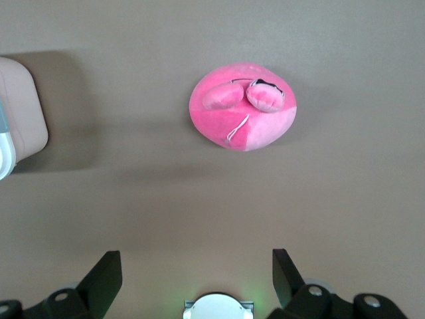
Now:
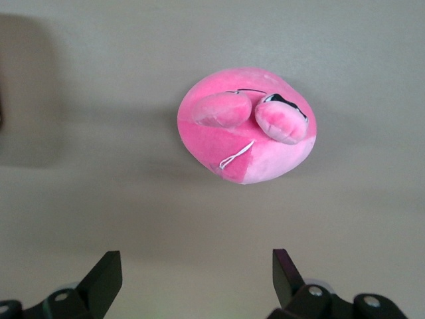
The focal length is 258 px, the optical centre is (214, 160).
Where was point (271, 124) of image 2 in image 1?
[258, 100]
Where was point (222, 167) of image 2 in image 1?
[229, 138]
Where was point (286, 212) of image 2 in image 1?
[285, 173]
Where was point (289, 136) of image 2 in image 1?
[272, 106]
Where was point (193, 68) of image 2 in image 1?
[194, 70]
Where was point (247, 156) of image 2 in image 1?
[246, 127]
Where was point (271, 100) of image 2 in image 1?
[256, 83]
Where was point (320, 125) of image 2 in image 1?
[300, 98]
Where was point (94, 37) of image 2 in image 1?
[113, 57]
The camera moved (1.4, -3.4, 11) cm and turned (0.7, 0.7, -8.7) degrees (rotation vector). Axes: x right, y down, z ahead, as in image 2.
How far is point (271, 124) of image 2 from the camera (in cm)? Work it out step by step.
Same point in image 1: (258, 100)
Lens distortion: small
Without the rotation = (258, 100) rotated by (-0.7, -0.7, 8.7) degrees = (263, 110)
Parallax in y = 110 - 124 = -14 px
Pixels from centre = 110 - 160 = -50 px
Depth = (focal length * move down - pixels from centre * move ahead) / parallax = (258 * (-3.4) - (-50) * 11) / (-14) = (-877.2 - (-550)) / (-14) = -327.2 / (-14) = 23.4 cm
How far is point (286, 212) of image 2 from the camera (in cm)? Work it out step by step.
Same point in image 1: (285, 173)
Lens distortion: small
Without the rotation = (285, 173) rotated by (-0.7, -0.7, 8.7) degrees = (279, 186)
Parallax in y = 186 - 212 = -26 px
Pixels from centre = 186 - 160 = 26 px
Depth = (focal length * move down - pixels from centre * move ahead) / parallax = (258 * (-3.4) - 26 * 11) / (-26) = (-877.2 - 286) / (-26) = -1163.2 / (-26) = 44.7 cm
